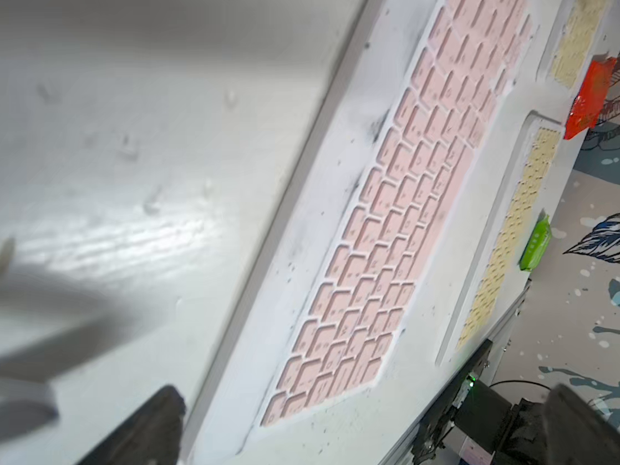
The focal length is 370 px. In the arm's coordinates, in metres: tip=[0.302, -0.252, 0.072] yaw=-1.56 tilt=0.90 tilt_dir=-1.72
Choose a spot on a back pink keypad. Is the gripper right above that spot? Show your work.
Back pink keypad: at (395, 219)
Where the gripper would land: (234, 292)
Gap right in the image ≈ 0.087 m
Gap up in the image ≈ -0.022 m (measured in the arm's xy plane; from this camera angle, the point appears above the landing spot)
Image right, in the arm's axes = (cos(yaw), sin(yaw)) = (cos(-1.56), sin(-1.56)) = (0.011, -1.000)
Image up, in the arm's axes = (-sin(yaw), cos(yaw)) = (1.000, 0.011)
Move = gap right · image right + gap up · image up = 0.087 · (0.011, -1.000) + (-0.022) · (1.000, 0.011) = (-0.021, -0.087) m
New position = tip + move = (0.302, -0.252) + (-0.021, -0.087) = (0.281, -0.339) m
Length of the move = √((-0.021)² + (-0.087)²) = 0.089 m
Lined up (within 0.02 m)? 0.089 ≥ 0.02, so no
